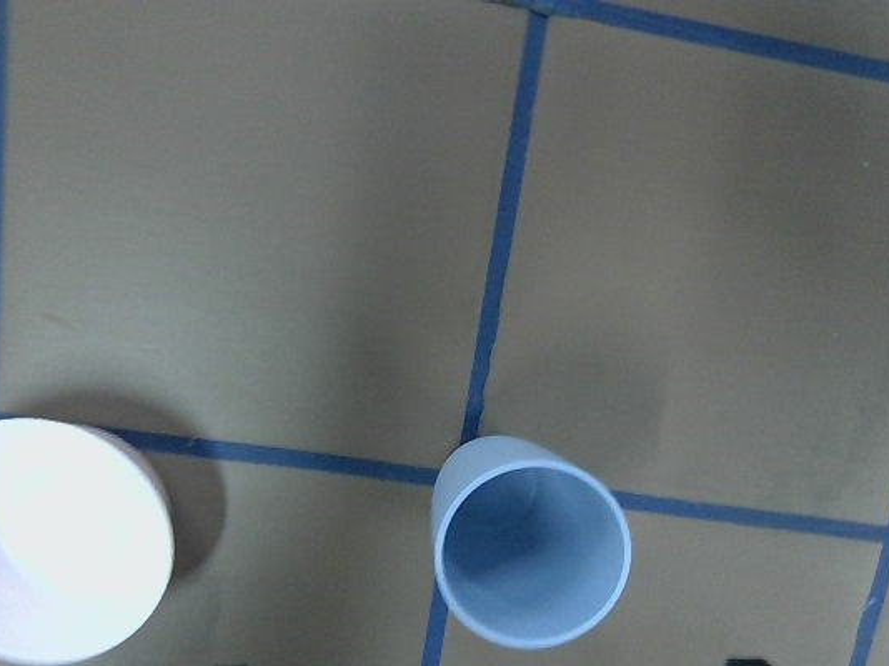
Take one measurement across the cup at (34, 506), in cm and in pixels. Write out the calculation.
Physical size ~ 11.4 cm
Endpoints: (34, 420), (34, 663)
Size in pixels = 663 - 420 = 243 px
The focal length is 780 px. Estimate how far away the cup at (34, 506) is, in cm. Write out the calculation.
Depth = focal length * physical size / size in pixels = 780 * 11.4 / 243 = 36.6 cm
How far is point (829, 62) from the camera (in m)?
0.383
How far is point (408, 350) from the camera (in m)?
0.398
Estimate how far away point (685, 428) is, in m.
0.416
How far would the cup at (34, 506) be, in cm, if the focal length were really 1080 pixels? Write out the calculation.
Depth = focal length * physical size / size in pixels = 1080 * 11.4 / 243 = 50.7 cm
